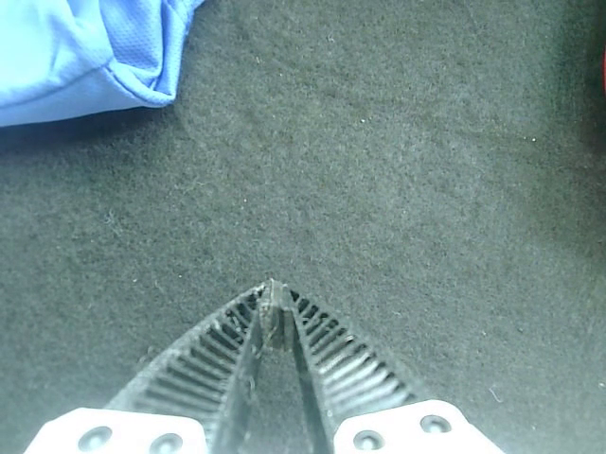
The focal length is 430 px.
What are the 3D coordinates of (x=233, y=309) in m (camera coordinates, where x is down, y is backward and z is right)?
(0.023, -0.112, -0.017)

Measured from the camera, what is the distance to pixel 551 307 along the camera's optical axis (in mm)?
155

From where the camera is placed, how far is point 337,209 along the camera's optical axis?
0.512 ft

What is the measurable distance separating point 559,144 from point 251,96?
4.87 inches

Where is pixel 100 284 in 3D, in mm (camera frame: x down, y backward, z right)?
(21, -142, -65)

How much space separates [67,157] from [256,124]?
6.7cm

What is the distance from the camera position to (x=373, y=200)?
0.519 ft

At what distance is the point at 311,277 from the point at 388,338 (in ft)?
0.109

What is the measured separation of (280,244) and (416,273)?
49 mm

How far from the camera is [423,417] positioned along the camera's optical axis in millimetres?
77

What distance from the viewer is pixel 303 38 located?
6.77 inches

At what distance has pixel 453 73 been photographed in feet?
0.576

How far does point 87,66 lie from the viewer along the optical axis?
13.3 cm

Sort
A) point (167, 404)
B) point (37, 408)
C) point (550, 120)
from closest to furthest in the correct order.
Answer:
point (167, 404) < point (37, 408) < point (550, 120)

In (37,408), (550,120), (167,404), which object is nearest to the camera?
(167,404)

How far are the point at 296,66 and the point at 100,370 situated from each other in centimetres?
12.8

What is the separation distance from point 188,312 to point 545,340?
0.407ft

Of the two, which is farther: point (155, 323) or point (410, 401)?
point (155, 323)

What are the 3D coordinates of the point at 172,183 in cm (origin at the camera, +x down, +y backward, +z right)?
(-1.4, -15.2, -4.5)

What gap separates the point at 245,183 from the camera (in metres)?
0.155

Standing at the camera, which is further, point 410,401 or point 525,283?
point 525,283

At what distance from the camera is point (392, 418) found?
0.250 ft

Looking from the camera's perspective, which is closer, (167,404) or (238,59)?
(167,404)
